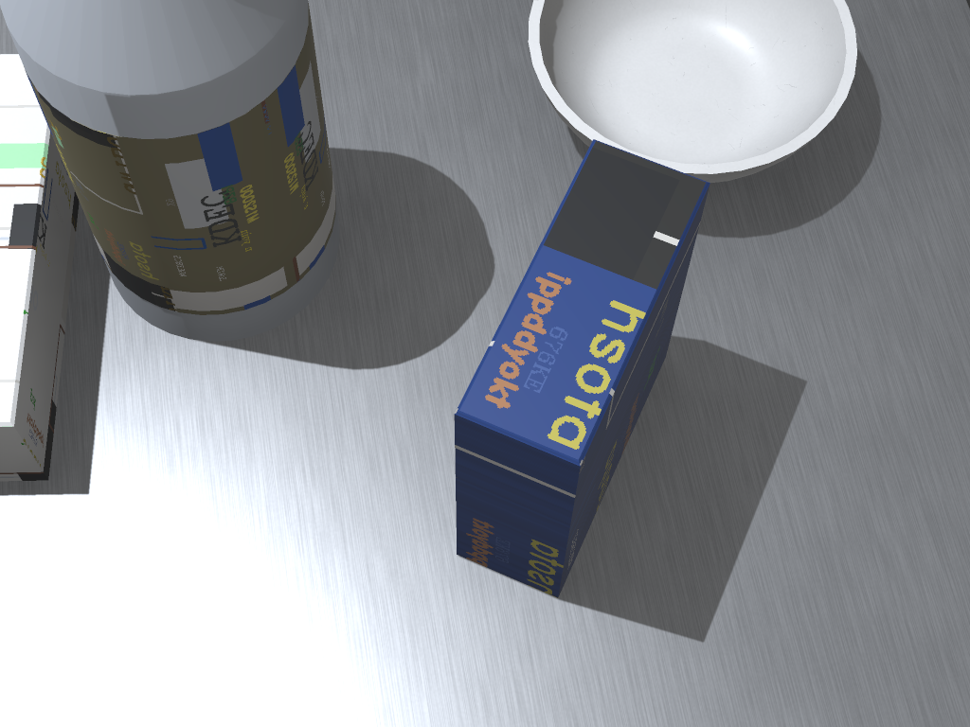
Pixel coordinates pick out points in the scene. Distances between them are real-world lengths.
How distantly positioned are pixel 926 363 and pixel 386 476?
146mm

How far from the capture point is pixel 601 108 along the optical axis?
44.1cm

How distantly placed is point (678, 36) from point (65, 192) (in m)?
0.180

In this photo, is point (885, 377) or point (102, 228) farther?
point (885, 377)

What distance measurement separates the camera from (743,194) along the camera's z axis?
0.435 metres

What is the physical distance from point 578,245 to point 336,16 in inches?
6.60

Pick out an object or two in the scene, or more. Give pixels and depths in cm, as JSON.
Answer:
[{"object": "box", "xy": [572, 365], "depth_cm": 31.4}]

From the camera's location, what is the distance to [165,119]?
12.70 inches

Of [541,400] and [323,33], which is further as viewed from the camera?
[323,33]

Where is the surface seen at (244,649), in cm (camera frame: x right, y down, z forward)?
(-5.8, 6.9, 37.5)

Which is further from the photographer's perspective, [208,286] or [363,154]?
[363,154]

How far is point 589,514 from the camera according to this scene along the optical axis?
37.3 cm

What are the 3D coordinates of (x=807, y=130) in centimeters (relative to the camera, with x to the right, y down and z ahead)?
(8.5, -6.1, 40.9)

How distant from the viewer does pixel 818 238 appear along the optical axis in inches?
16.87

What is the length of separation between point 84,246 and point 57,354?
36 mm

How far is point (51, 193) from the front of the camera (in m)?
0.401

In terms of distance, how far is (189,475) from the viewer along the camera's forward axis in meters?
0.395

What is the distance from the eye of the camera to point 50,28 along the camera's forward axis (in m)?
0.312
